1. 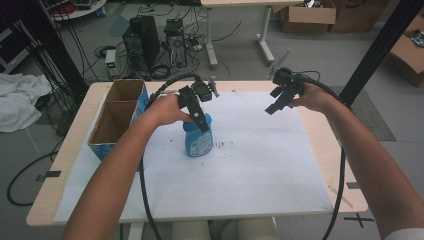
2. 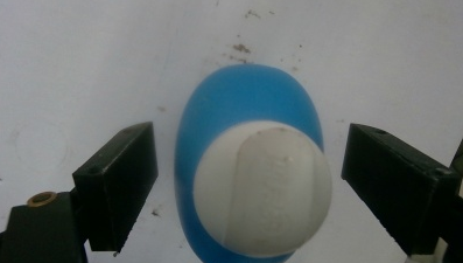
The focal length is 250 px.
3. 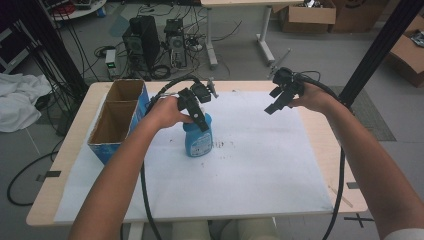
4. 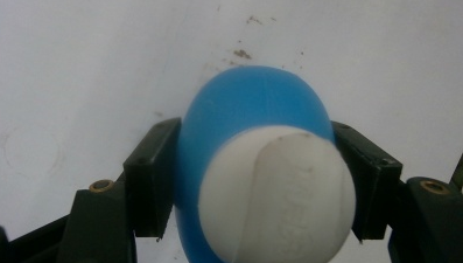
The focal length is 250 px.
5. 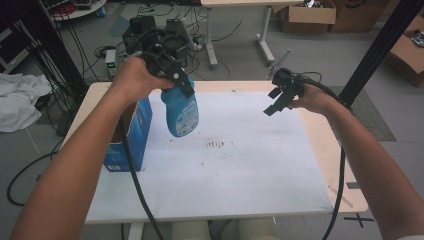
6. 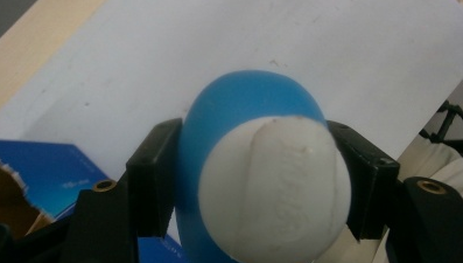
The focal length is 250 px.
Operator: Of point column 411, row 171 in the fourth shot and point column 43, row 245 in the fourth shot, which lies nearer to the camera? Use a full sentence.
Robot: Between point column 411, row 171 in the fourth shot and point column 43, row 245 in the fourth shot, the one more in the foreground is point column 43, row 245 in the fourth shot.
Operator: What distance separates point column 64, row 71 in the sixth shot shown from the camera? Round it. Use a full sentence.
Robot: Point column 64, row 71 in the sixth shot shown is at a depth of 37 cm.
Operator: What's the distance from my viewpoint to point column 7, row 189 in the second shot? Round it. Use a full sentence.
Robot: Point column 7, row 189 in the second shot is at a depth of 24 cm.
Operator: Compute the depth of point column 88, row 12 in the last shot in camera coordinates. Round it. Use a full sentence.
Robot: Looking through the camera, point column 88, row 12 in the last shot is about 39 cm away.
